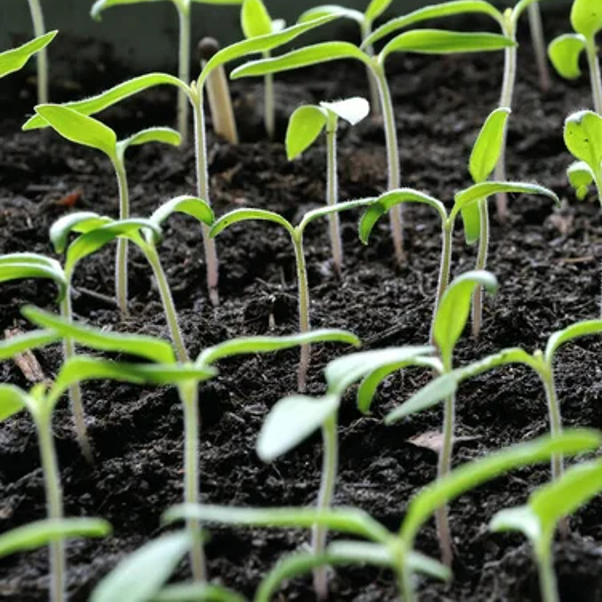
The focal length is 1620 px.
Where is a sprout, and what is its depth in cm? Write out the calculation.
Pixel: (199, 114)
Opposite edges: (208, 293), (298, 24)
Span in pixels = sqrt((298 - 208)^2 + (293 - 24)^2) = 284 px
True span: about 5.6 cm
Distance from the camera = focal length * true span / span in pixels = 1620 * 5.6 / 284 = 31.9 cm
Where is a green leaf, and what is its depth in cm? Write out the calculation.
Pixel: (492, 471)
Opposite edges: (401, 525), (596, 431)
Span in pixels = sqrt((596 - 401)^2 + (525 - 431)^2) = 216 px
True span: about 2.9 cm
Distance from the camera = focal length * true span / span in pixels = 1620 * 2.9 / 216 = 21.8 cm
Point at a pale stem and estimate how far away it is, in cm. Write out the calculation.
Pixel: (192, 476)
Opposite edges: (189, 383), (197, 581)
Span in pixels = sqrt((197 - 189)^2 + (581 - 383)^2) = 198 px
True span: about 3.1 cm
Distance from the camera = focal length * true span / span in pixels = 1620 * 3.1 / 198 = 25.4 cm
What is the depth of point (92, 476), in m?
0.285
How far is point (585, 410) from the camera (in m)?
0.302
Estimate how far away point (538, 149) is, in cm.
43.1
